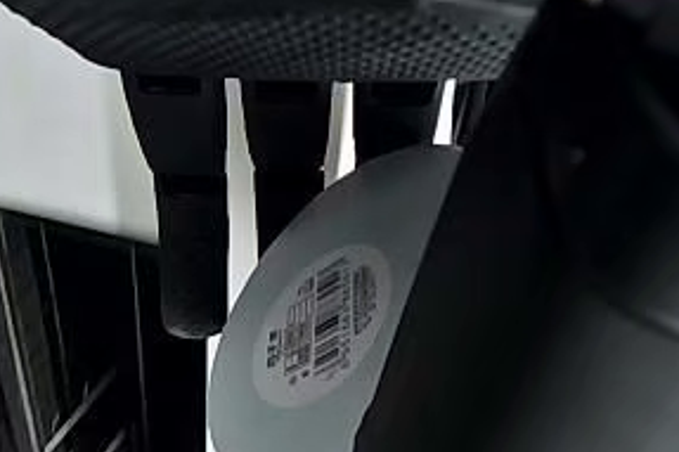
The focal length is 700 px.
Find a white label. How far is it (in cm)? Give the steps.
Position in the image: (322, 325)
Edges: (261, 395), (383, 259)
Size in the image = sqrt((383 - 261)^2 + (395 - 259)^2) = 183 px
Physical size: about 2.8 cm
Depth = focal length * physical size / size in the image = 700 * 2.8 / 183 = 10.7 cm
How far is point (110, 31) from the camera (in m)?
0.084
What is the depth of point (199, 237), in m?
0.147
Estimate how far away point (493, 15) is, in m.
0.060
